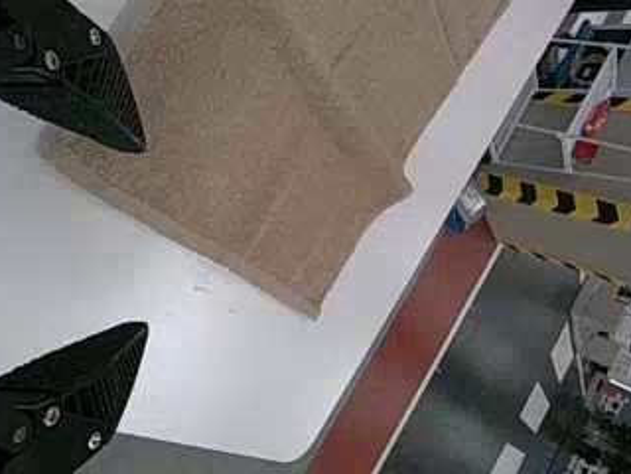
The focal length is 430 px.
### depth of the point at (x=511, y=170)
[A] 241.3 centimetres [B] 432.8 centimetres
A

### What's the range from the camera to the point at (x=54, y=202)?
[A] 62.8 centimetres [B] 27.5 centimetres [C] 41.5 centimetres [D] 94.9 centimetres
B

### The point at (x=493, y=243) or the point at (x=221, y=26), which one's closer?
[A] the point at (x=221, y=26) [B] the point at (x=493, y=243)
A

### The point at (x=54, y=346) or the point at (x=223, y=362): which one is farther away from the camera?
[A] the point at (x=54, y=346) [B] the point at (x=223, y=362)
B

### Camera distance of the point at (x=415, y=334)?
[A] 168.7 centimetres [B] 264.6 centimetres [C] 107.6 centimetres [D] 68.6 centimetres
B

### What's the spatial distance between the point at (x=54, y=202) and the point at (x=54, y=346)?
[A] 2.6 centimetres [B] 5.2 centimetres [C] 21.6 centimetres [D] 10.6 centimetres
D

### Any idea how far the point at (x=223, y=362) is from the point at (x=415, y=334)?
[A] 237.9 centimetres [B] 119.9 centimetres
A

